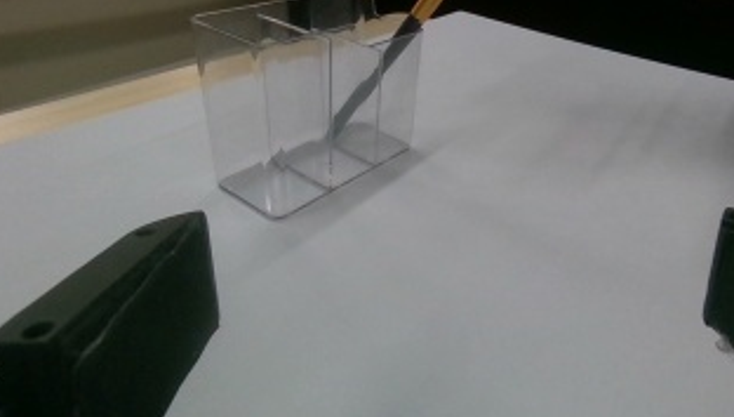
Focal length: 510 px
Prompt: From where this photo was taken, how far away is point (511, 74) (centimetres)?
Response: Somewhere near 49.7cm.

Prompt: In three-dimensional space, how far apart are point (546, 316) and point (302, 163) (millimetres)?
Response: ~151mm

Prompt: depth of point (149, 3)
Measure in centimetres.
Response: Estimated at 149.9cm.

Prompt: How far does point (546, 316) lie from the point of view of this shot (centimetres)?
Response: I'd say 23.7cm.

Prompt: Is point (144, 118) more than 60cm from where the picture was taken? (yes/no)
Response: no

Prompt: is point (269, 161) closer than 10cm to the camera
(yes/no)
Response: no

